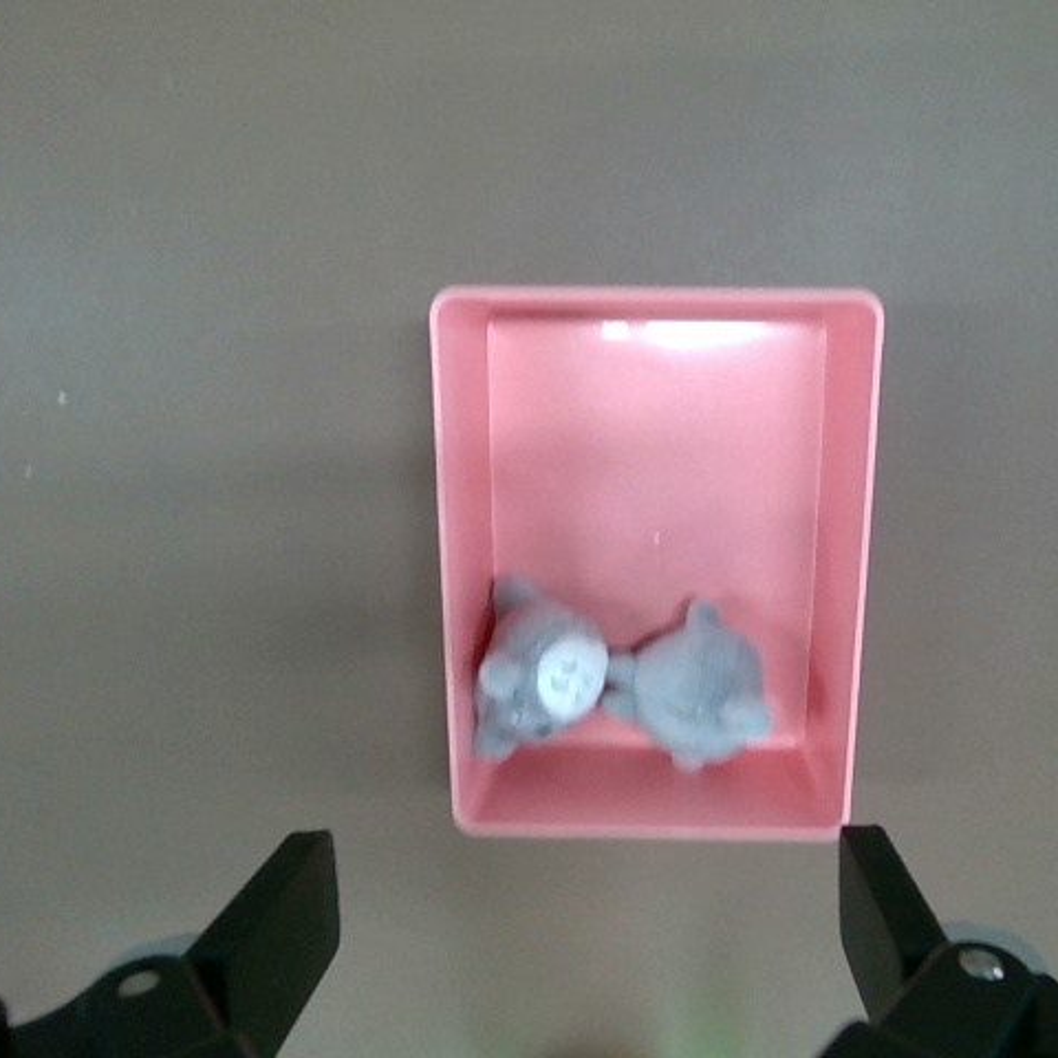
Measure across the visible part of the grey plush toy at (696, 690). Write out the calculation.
Actual size ≈ 9.0 cm
Opposite edges: (641, 727), (755, 651)
Size in pixels = √((755 − 641)² + (727 − 651)²) = 137 px
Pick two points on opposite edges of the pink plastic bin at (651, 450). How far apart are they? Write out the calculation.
Actual size ≈ 24.2 cm
Opposite edges: (442, 561), (865, 565)
Size in pixels = √((865 − 442)² + (565 − 561)²) = 423 px
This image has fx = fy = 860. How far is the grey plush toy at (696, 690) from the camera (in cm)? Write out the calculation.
Depth = focal length × actual size ÷ size in pixels = 860 × 9.0 ÷ 137 = 56.5 cm
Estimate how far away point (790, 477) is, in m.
0.567
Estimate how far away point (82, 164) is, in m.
0.530
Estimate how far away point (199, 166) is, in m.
0.529
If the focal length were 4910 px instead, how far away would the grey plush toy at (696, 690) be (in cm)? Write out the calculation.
Depth = focal length × actual size ÷ size in pixels = 4910 × 9.0 ÷ 137 = 322.6 cm
